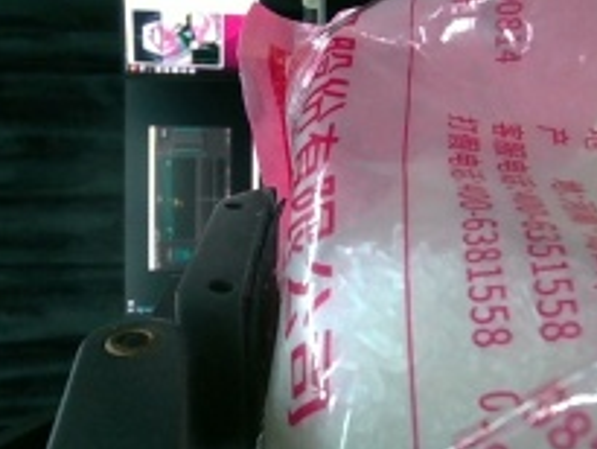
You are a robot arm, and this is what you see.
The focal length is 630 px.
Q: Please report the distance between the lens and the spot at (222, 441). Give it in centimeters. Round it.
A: roughly 8 cm
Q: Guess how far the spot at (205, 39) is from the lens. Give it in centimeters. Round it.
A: roughly 179 cm
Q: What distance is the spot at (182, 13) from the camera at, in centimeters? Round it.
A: roughly 179 cm
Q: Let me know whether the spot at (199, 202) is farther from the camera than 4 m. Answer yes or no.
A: no
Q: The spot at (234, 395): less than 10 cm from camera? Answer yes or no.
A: yes
